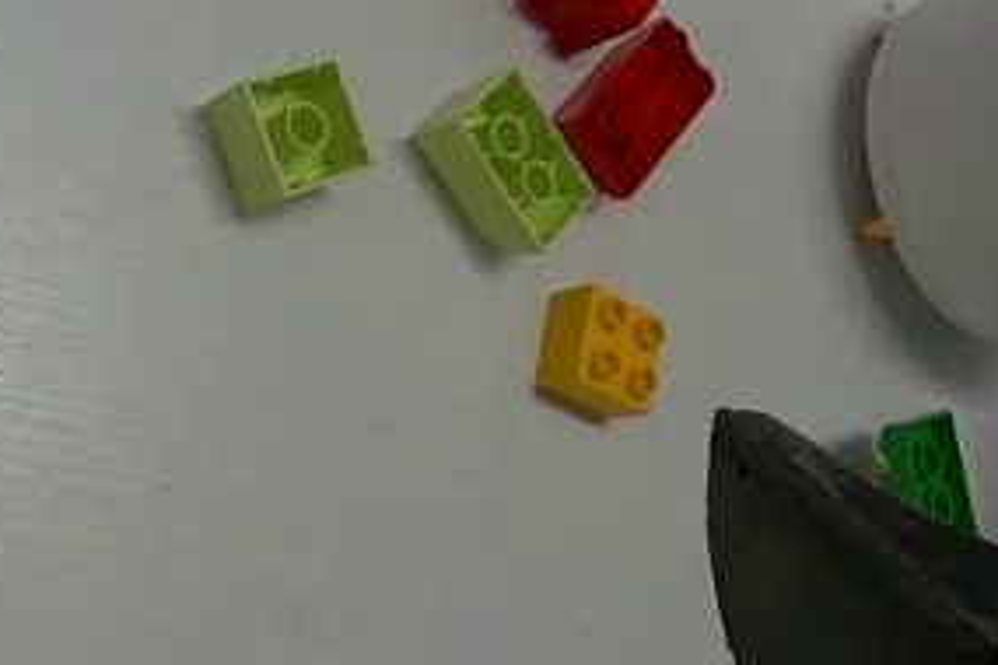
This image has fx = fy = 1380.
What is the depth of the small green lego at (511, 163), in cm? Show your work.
Physical size ≈ 3.9 cm
Endpoints: (455, 202), (560, 131)
Apparent size = √((560 − 455)² + (202 − 131)²) = 127 px
Depth = focal length × physical size ÷ apparent size = 1380 × 3.9 ÷ 127 = 42.4 cm
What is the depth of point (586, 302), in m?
0.413
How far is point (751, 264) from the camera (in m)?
0.488
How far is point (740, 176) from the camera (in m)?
0.493
